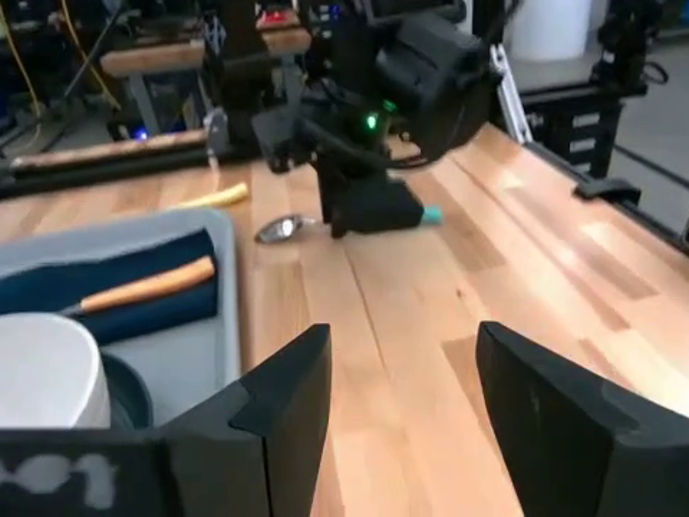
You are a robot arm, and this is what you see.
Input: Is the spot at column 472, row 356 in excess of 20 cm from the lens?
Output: yes
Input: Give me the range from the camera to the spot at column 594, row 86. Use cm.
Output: 74 cm
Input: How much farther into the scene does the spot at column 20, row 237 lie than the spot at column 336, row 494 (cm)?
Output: 30 cm
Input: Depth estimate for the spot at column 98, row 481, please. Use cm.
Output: 4 cm
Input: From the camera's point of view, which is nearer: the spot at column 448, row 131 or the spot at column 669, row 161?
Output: the spot at column 448, row 131
